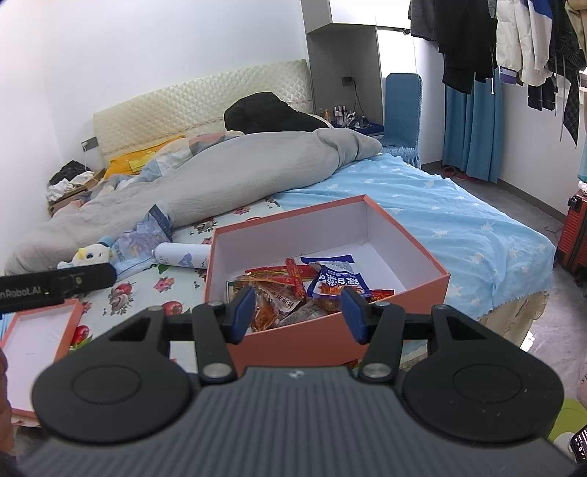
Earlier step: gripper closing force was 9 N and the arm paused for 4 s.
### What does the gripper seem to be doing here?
Possibly picking packets from or placing them into a box.

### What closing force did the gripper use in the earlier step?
The gripper used a closing force of 9 N.

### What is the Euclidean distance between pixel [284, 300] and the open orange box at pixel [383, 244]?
~234 mm

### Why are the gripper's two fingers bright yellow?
They aren't yellow; they're black.

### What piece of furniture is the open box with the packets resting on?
The open box with the packets is resting on a bed.

